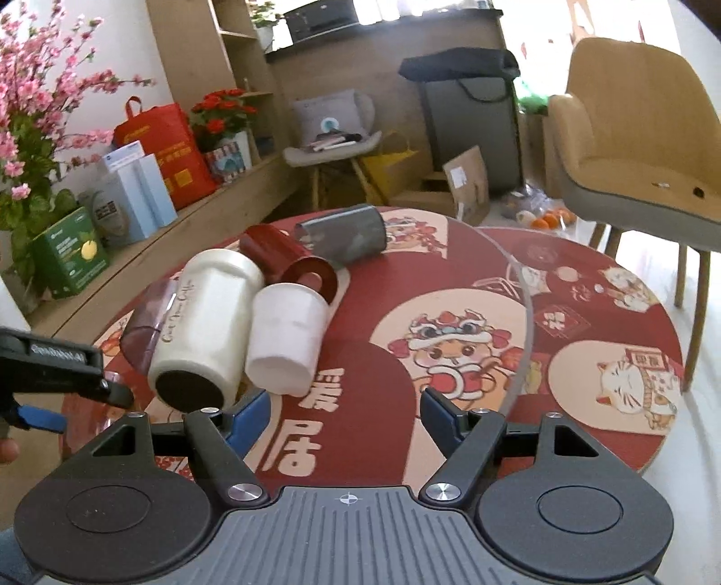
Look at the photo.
How far is the point at <257, 572> from me, looking through this camera? A rough figure will do. Tell me briefly. Close to 0.04 m.
Where along the depth axis is the point at <266, 200>, counting from the camera? A rough figure will do. Tell me briefly. About 1.50 m.
how far is it the point at <237, 230> to the point at <257, 572>
A rough figure will do. Tell me briefly. Just about 1.37 m.
How far would I have to move to get from the point at <445, 371> to the point at <342, 333> in a straight line? A rough figure will do. Answer in a sentence. The distance is about 0.10 m.
How far away does the point at <84, 179> sit from the point where this was shot? A rough figure will do. Answer in a sentence. It's 0.86 m away.
